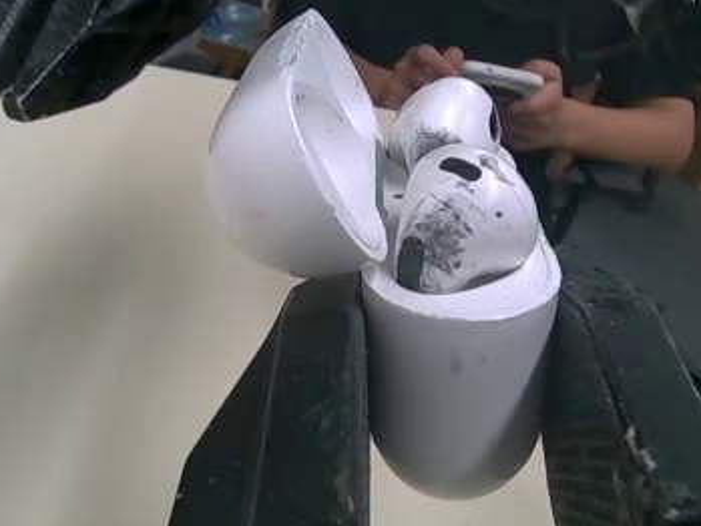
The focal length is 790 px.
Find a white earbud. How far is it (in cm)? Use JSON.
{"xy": [469, 213], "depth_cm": 7.9}
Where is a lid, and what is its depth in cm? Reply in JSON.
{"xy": [294, 137], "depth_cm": 7.8}
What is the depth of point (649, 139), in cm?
86.4
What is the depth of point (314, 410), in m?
0.07
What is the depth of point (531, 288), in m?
0.08
